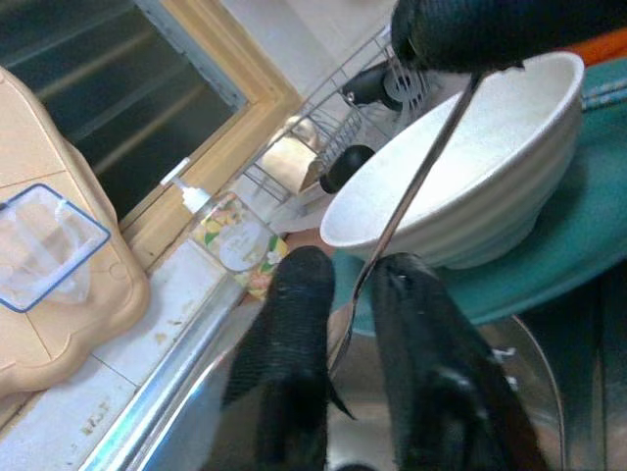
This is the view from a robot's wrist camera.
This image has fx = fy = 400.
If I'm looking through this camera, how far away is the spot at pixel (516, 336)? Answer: 187 mm
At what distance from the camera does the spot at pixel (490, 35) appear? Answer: 63 mm
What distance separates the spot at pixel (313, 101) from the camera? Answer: 806 mm
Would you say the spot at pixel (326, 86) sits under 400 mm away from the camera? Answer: No
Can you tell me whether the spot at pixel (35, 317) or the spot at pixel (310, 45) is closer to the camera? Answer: The spot at pixel (35, 317)
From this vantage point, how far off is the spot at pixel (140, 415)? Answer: 448 mm
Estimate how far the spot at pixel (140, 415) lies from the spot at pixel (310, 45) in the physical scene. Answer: 753 mm
